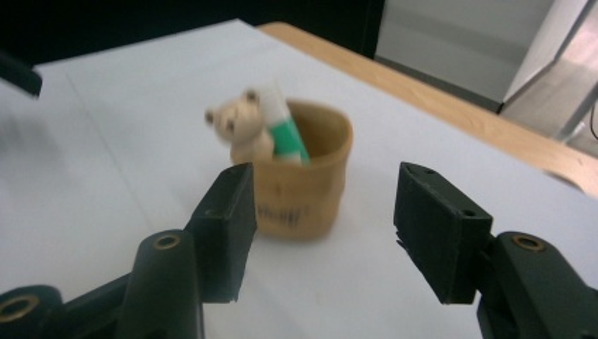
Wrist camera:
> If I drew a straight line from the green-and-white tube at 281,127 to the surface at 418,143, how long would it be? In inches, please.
~7.1 inches
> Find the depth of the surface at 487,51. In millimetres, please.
~1377 millimetres
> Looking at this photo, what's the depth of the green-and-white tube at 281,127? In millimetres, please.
~183 millimetres
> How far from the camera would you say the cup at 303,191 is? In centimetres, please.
~18.1 centimetres
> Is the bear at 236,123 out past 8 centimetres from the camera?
yes
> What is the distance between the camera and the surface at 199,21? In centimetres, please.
~82.4 centimetres
